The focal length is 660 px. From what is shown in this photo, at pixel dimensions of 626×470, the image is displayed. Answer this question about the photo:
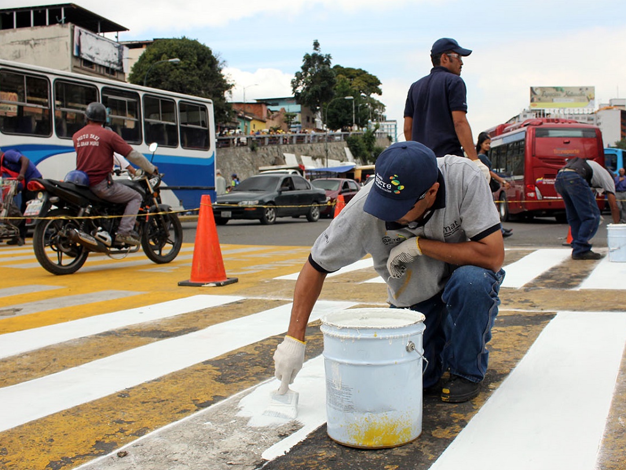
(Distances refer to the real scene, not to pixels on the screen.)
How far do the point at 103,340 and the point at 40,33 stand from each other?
63408 mm

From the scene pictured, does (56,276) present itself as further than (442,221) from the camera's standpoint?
Yes

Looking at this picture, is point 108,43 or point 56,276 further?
point 108,43

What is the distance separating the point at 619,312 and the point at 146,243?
18.3 ft

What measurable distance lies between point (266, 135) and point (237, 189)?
151 ft

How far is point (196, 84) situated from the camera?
54.8 meters

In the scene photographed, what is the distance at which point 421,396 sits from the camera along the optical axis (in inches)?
96.9

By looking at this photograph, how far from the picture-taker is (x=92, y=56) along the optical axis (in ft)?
203

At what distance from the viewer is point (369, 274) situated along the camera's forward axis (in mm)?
7133

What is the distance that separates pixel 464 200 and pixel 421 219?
7.6 inches

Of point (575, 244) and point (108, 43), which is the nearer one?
point (575, 244)

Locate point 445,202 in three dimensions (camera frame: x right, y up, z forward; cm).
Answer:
(54, 13, 267)

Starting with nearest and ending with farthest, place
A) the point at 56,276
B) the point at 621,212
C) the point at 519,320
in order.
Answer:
1. the point at 519,320
2. the point at 56,276
3. the point at 621,212

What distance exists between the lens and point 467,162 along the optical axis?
275 cm

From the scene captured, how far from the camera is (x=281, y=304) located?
534 cm

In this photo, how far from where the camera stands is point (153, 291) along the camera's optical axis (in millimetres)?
6256

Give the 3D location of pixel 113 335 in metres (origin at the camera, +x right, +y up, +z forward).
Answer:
(-1.30, -0.66, 4.33)

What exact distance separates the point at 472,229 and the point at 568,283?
3966 millimetres

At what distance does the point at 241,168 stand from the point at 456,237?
180ft

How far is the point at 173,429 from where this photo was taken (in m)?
2.63

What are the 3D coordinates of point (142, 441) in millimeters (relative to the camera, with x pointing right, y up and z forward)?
(-651, -788, 2510)

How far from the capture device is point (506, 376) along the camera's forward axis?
3201mm

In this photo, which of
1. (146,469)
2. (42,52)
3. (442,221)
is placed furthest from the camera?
(42,52)
